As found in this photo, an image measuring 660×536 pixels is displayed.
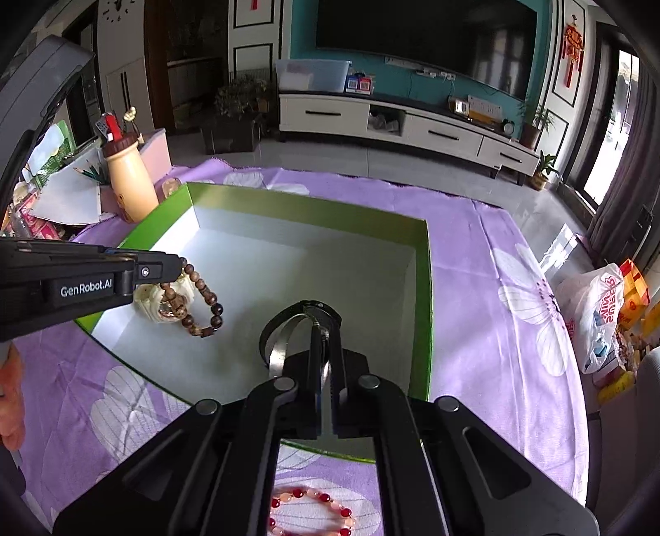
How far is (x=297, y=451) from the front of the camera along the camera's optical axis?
0.494 ft

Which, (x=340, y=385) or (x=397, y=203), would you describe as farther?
(x=397, y=203)

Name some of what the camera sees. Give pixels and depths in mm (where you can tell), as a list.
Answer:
- thin steel bangle (281,342)
- desk (487,330): 227 mm
- red bracelet (314,511)

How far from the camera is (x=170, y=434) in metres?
0.050

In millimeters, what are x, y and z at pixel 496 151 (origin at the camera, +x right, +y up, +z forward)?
(1242, 853, 1408)

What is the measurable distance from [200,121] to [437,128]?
2.276 metres

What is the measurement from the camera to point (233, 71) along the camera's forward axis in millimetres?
1438

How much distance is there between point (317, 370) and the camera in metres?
0.088

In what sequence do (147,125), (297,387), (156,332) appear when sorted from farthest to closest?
(147,125)
(156,332)
(297,387)

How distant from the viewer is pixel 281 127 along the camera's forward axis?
1543mm

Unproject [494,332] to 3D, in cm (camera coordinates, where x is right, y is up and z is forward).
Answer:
(18.2, -6.9, 22.5)

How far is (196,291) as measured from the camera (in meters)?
0.239

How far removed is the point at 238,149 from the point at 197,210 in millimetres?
1478

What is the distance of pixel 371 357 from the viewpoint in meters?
0.205

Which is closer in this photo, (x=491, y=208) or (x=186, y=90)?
(x=491, y=208)

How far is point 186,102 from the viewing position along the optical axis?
227.0cm

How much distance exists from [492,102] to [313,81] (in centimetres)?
139.5

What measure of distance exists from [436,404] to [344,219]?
0.203 meters
